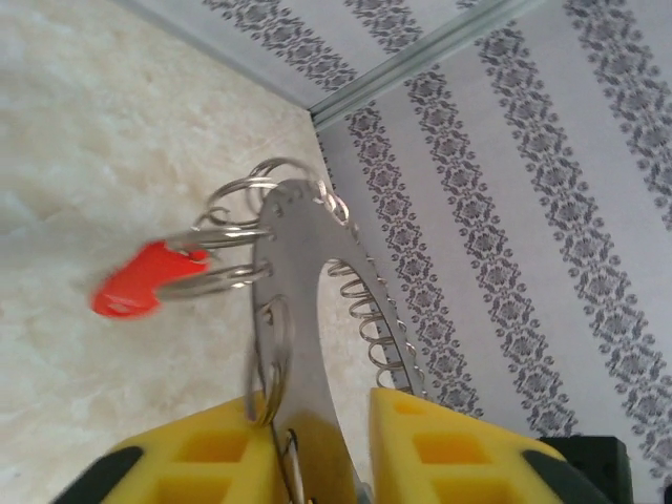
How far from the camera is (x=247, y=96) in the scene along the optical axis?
608 mm

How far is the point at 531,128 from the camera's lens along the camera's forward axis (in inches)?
26.18

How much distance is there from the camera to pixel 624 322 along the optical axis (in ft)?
1.960

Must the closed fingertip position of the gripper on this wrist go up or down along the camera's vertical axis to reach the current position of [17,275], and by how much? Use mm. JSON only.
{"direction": "up", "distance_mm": 21}

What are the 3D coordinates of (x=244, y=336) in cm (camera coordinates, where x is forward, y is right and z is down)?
(43.2, -8.9, 8.5)

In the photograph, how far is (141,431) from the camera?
0.306 m

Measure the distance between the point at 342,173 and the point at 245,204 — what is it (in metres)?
0.363

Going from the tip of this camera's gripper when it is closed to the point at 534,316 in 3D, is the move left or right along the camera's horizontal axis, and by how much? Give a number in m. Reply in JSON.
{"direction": "right", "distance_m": 0.329}

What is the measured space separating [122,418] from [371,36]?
0.657 metres

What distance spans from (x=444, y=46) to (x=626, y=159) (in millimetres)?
349

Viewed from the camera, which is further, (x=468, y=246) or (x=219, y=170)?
(x=468, y=246)

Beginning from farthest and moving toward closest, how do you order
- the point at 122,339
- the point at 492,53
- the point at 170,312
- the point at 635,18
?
the point at 492,53 > the point at 635,18 > the point at 170,312 > the point at 122,339

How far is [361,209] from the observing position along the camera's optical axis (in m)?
0.811

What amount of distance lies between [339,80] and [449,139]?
0.234 m

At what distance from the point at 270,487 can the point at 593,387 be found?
70.7 cm

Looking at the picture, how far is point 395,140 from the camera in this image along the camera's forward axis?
0.783m

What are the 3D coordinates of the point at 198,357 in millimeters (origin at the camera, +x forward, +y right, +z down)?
(374, -118, 93)

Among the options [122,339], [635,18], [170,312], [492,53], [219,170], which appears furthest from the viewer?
[492,53]

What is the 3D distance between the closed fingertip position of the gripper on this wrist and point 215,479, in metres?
0.040

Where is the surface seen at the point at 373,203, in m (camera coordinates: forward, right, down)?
(0.801, 0.086, -0.101)

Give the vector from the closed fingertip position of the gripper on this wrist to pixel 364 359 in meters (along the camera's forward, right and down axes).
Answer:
(0.537, 0.054, 0.125)

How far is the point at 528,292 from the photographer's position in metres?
0.662

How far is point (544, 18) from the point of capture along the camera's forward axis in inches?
25.89

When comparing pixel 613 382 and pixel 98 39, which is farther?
pixel 613 382

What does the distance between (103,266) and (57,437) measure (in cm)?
12.6

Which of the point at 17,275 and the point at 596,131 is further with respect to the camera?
the point at 596,131

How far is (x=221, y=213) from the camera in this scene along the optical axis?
1.530ft
